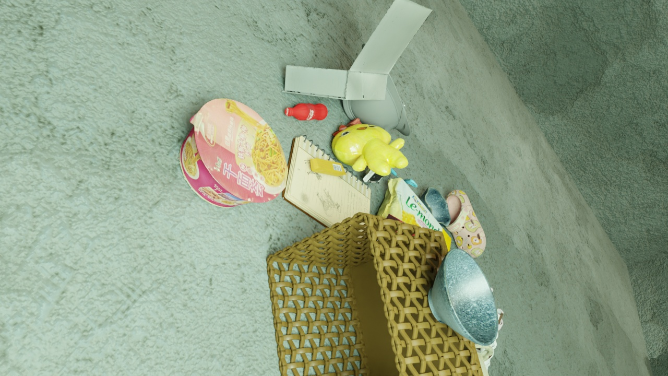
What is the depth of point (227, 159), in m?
0.72
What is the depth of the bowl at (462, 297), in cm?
67.8
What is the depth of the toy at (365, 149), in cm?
102.7
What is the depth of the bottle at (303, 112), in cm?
101.1
